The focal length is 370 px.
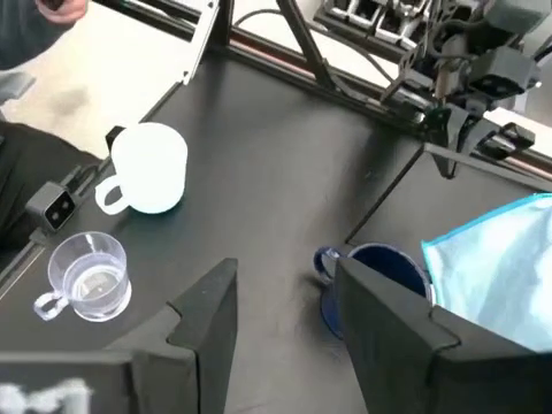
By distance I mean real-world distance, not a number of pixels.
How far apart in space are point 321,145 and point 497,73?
0.270 m

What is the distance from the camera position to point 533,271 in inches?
13.78

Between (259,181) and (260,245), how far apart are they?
10.7 centimetres

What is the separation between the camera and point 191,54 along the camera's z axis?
62.4 cm

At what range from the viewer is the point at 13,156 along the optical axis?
747 mm

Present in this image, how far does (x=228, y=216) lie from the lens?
0.512m

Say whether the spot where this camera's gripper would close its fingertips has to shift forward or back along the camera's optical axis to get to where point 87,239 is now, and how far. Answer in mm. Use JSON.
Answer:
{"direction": "forward", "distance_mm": 265}

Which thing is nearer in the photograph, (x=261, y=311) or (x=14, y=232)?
(x=261, y=311)

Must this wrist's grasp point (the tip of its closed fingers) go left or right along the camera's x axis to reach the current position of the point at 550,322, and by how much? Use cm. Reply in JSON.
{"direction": "right", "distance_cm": 21.7}

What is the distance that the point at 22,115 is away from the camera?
148.2 centimetres

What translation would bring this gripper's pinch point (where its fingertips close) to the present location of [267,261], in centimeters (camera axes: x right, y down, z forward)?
(-1.5, 5.3, 38.0)

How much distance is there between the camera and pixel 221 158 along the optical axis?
1.848 feet

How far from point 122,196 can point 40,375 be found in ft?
1.498

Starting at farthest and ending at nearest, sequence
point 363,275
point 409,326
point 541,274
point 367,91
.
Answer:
point 367,91, point 541,274, point 363,275, point 409,326

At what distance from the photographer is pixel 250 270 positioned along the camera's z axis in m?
0.477

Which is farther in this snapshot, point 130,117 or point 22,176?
point 130,117

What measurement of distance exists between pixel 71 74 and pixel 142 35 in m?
0.456

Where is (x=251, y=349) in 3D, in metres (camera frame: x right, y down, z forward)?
(-0.029, 0.164, 0.427)

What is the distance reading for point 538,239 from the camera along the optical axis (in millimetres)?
363

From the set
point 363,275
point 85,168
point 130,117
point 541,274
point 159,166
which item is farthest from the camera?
point 130,117

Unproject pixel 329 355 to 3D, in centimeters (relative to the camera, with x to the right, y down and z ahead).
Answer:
(6.3, 17.6, 44.3)

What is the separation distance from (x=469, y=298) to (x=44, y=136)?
90.0 cm

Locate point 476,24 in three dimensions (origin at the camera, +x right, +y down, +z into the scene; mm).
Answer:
(234, -213, 448)

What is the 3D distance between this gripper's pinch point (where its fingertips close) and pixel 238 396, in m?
0.345

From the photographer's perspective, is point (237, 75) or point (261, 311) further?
point (237, 75)

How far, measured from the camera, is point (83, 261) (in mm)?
376

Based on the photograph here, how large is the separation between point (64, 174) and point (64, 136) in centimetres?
83.6
